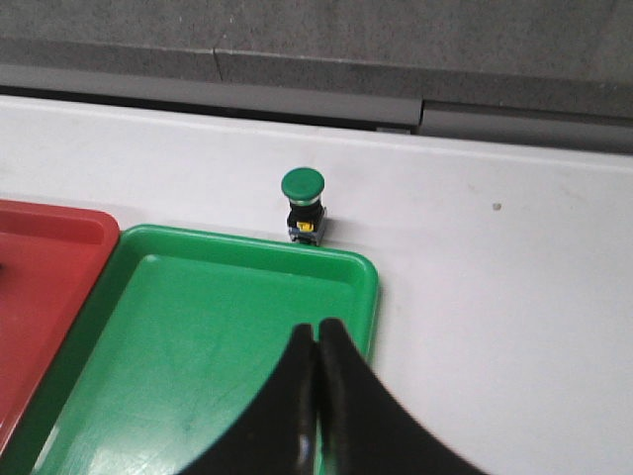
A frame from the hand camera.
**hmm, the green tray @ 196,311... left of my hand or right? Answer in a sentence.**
To line up with the green tray @ 196,311, the gripper must shift left.

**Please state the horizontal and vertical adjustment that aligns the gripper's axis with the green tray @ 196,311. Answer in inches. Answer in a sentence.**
The sideways and vertical offset from the gripper's axis to the green tray @ 196,311 is 4.3 inches to the left and 6.0 inches down.

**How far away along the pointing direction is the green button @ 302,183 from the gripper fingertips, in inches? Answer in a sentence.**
In the gripper's forward direction, the gap from the tips to the green button @ 302,183 measures 12.2 inches.

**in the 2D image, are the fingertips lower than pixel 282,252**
Yes.

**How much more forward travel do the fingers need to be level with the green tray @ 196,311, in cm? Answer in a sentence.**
Projected onto the approach axis, the distance from the fingertips to the green tray @ 196,311 comes to 28.3 centimetres.

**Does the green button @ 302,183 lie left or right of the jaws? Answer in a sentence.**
To line up with the green button @ 302,183, the gripper must shift left.

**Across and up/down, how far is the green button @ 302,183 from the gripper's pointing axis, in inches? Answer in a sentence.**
Aligning the claw with the green button @ 302,183 in the tool frame takes 0.6 inches to the left and 1.7 inches down.

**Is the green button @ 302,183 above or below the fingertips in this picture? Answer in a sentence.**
In the picture, the green button @ 302,183 is above the fingertips.

